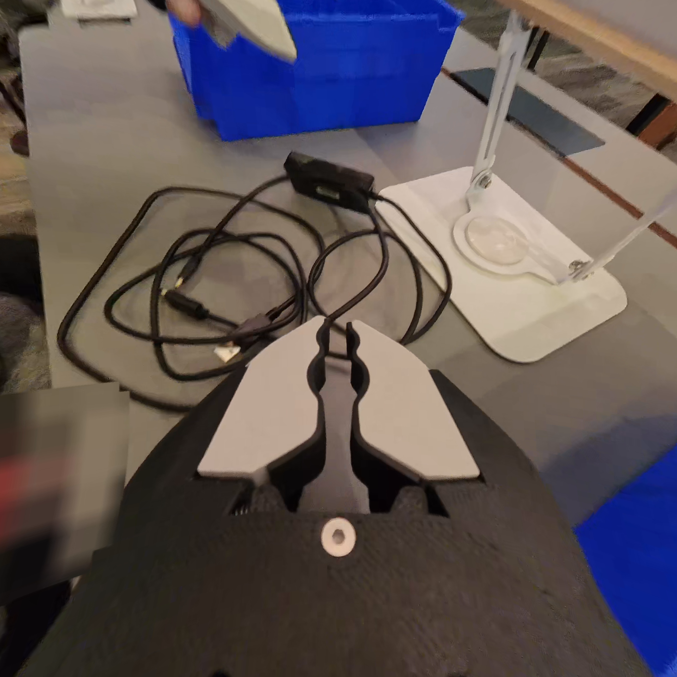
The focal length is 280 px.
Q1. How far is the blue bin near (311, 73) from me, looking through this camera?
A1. 29.2 cm

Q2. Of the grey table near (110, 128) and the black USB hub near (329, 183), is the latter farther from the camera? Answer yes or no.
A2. no

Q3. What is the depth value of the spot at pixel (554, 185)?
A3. 35.2 cm

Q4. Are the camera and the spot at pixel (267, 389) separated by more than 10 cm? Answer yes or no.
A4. no

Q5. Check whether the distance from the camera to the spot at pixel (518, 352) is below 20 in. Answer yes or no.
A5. yes

